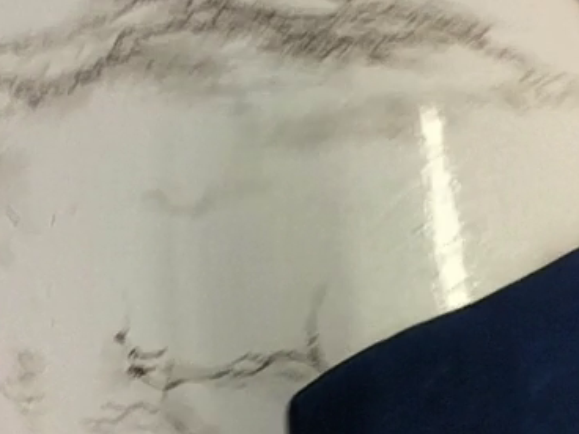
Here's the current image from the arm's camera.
More than 10 inches between the camera and the surface at (x=38, y=343)?

Nope.

How far does the camera sit from the surface at (x=55, y=3)? Tell me briefly.

Roughly 6.8 inches.

When you look at this picture and think about how far things are from the camera, which would you say is nearer, the surface at (x=44, y=46) or the surface at (x=560, y=115)? Tell me briefly.

The surface at (x=560, y=115).

Tell me the distance between the camera and the surface at (x=85, y=419). Tell me briefly.

The surface at (x=85, y=419) sits about 5.2 inches away.

Give me the depth of the surface at (x=88, y=430). Tell me briefly.

Estimated at 5.2 inches.

Quick one: depth of the surface at (x=381, y=337)? Tell me briefly.

About 4.9 inches from the camera.

